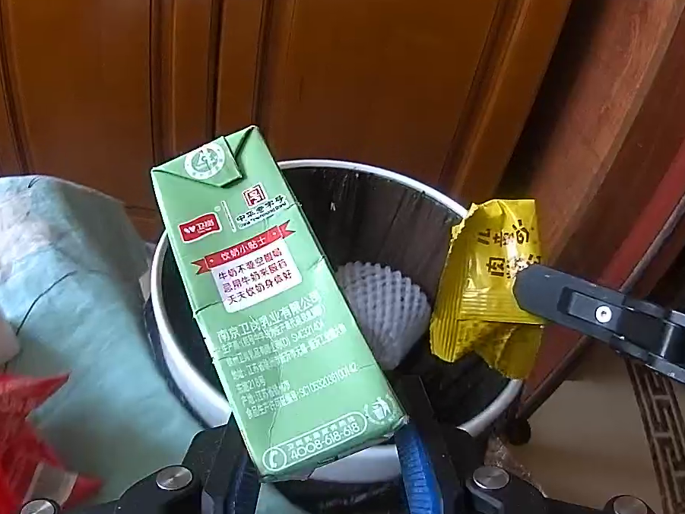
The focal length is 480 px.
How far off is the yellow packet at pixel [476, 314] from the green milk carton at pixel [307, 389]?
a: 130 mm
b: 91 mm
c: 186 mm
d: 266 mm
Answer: b: 91 mm
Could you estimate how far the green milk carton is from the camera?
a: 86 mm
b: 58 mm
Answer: a: 86 mm
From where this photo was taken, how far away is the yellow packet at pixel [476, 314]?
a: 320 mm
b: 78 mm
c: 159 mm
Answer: c: 159 mm
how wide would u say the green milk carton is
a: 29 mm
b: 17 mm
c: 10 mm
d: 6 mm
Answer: a: 29 mm
